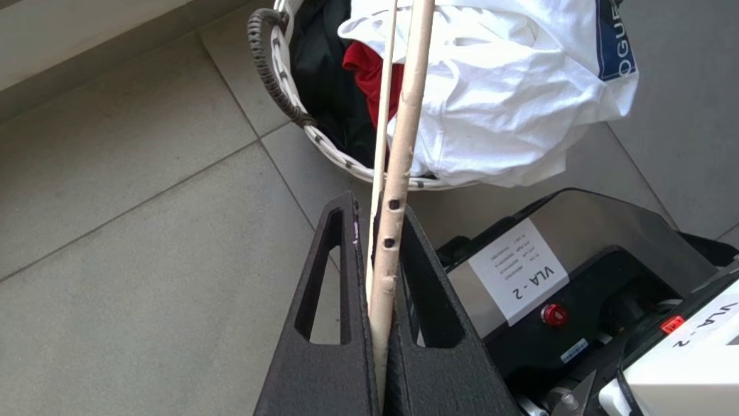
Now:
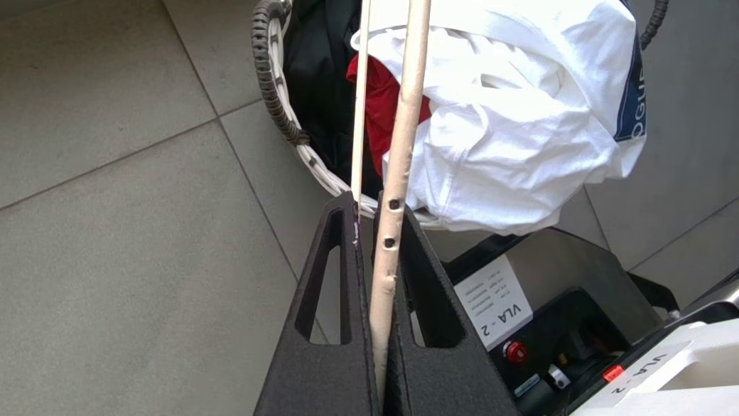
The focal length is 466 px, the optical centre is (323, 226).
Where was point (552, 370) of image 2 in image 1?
[602, 337]
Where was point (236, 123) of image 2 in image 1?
[275, 141]
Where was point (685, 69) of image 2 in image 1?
[736, 32]
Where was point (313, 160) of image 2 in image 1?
[319, 137]
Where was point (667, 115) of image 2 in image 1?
[723, 81]
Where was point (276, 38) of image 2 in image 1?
[278, 41]
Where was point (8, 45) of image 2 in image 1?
[88, 102]
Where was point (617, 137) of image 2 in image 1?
[603, 76]
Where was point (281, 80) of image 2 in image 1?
[285, 76]
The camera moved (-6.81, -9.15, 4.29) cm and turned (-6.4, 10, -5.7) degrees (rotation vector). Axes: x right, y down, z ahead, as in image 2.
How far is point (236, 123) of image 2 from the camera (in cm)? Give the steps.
Same point in image 1: (275, 141)
Lens distortion: small
Without the rotation = (275, 141) rotated by (6.4, -10, 5.7) degrees = (200, 73)
Disparity in y = 73 - 123 = -50 px
Pixels from centre = 73 - 226 = -153 px
Depth = (focal length * move down - pixels from centre * move ahead) / disparity = (466 * (-9.15) - (-153) * 4.29) / (-50) = (-4263.9 - (-656.37)) / (-50) = -3607.53 / (-50) = 72.2 cm
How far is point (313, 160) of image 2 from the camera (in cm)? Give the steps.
Same point in image 1: (319, 137)
Lens distortion: small
Without the rotation = (319, 137) rotated by (6.4, -10, 5.7) degrees = (247, 76)
Disparity in y = 76 - 160 = -84 px
Pixels from centre = 76 - 226 = -150 px
Depth = (focal length * move down - pixels from centre * move ahead) / disparity = (466 * (-9.15) - (-150) * 4.29) / (-84) = (-4263.9 - (-643.5)) / (-84) = -3620.4 / (-84) = 43.1 cm
